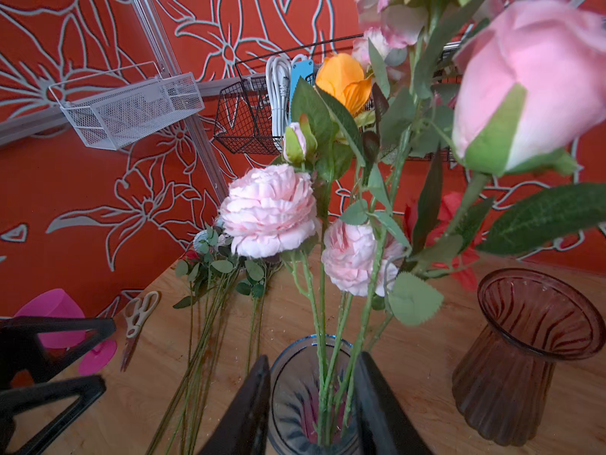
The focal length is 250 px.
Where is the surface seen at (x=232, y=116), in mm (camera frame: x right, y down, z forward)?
(-201, -300, 738)

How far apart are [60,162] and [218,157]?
404 millimetres

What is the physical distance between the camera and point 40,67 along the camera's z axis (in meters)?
0.537

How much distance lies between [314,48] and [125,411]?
29.44 inches

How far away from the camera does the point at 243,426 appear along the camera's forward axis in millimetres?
65

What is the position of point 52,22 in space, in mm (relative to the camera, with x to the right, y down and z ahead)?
(-516, -396, 541)

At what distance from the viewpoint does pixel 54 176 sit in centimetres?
58.5

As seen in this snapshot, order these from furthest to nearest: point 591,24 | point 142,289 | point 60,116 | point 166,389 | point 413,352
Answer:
point 142,289, point 60,116, point 166,389, point 413,352, point 591,24

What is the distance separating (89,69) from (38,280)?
45.8 cm

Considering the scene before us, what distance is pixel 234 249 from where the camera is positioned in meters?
0.190

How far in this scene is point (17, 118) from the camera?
51.0 cm

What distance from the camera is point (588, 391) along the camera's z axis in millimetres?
352

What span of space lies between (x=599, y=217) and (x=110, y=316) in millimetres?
932

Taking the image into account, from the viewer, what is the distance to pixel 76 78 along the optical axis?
0.586 meters

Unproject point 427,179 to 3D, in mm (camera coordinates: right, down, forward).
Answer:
(73, -26, 143)

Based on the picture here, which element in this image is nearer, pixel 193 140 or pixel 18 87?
pixel 18 87

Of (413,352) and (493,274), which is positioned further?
(413,352)

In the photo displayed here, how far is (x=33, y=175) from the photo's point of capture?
55.6 cm

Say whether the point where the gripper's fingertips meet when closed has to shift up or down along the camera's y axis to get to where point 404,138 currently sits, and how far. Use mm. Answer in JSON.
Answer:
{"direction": "up", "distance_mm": 99}

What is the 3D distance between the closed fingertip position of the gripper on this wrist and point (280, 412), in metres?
0.180

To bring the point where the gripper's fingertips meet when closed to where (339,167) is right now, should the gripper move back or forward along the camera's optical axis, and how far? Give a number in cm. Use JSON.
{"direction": "forward", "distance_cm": 15.5}

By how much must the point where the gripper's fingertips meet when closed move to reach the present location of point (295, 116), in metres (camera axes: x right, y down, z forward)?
(-0.011, -0.138, 0.123)

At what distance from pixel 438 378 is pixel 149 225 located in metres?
0.807

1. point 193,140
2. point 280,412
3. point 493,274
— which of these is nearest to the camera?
point 280,412

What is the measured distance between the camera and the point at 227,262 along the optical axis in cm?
62.6

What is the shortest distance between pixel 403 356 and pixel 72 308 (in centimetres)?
63.3

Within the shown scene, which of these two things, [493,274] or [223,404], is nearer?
[493,274]
